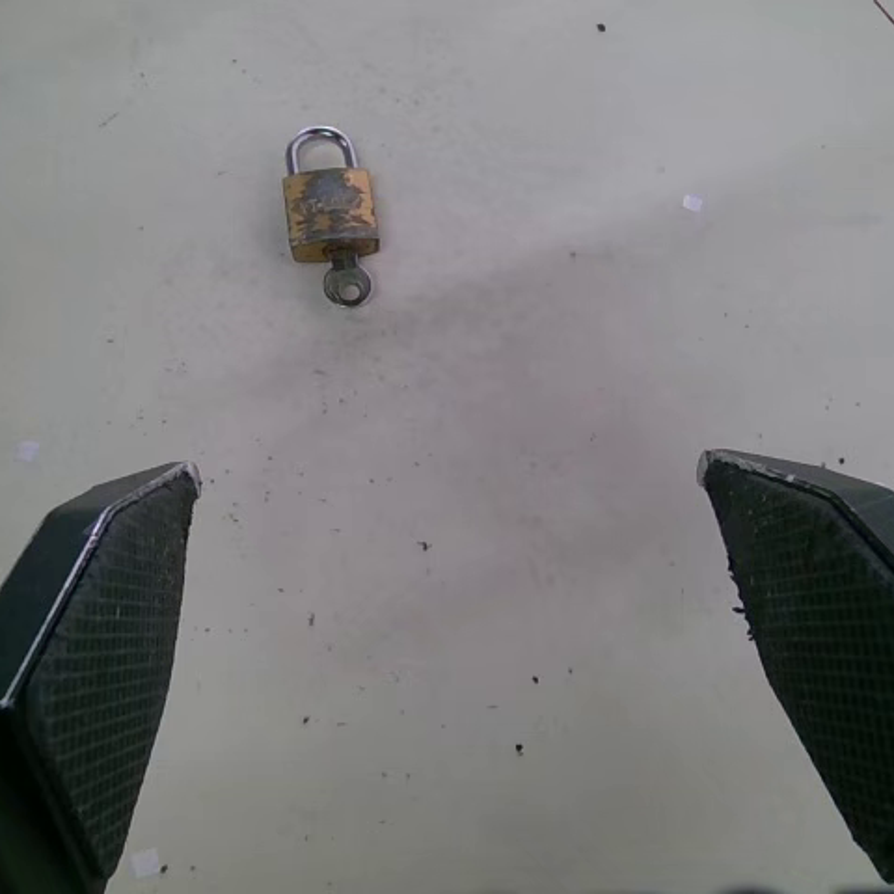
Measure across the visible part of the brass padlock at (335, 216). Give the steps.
True span: about 2.3 cm
Edge pixels: (289, 222), (374, 212)
Span in pixels = sqrt((374 - 289)^2 + (222 - 212)^2) = 86 px
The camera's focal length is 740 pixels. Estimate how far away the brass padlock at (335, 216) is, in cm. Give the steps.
Distance = focal length * true span / span in pixels = 740 * 2.3 / 86 = 19.8 cm
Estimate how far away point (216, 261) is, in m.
0.206
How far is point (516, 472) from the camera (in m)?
0.182
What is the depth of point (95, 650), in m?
0.069
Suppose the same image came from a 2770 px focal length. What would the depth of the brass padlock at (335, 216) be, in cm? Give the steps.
Distance = focal length * true span / span in pixels = 2770 * 2.3 / 86 = 74.1 cm
